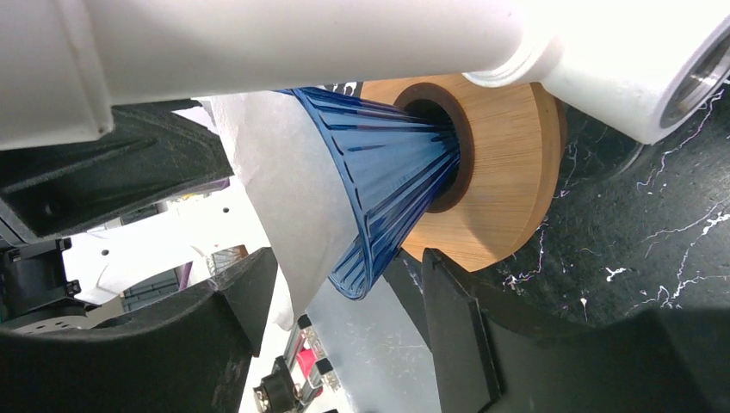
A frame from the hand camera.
Q1. Find the left/right offset of the filter relative to the tips of the gripper. Report lengths in m. Just the number. Positive means left.
A1. -0.019

Q2. how far do the fingers have to go forward to get to the filter
Report lengths in m. Just the number.
A2. 0.025

